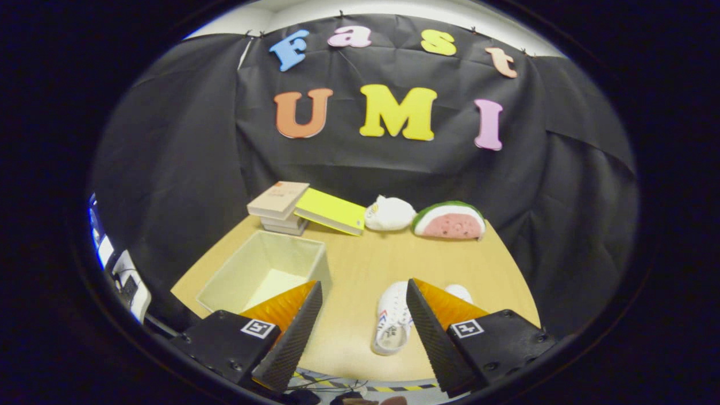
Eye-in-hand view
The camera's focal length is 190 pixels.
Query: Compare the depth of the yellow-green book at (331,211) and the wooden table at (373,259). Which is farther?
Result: yellow-green book
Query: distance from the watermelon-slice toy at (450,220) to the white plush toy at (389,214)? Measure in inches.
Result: 8.9
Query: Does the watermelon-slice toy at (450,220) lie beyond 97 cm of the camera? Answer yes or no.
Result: No
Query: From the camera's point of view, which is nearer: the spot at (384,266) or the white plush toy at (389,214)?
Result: spot at (384,266)
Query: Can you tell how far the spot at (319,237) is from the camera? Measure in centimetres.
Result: 65.6
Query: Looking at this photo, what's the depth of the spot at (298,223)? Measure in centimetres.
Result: 64.4
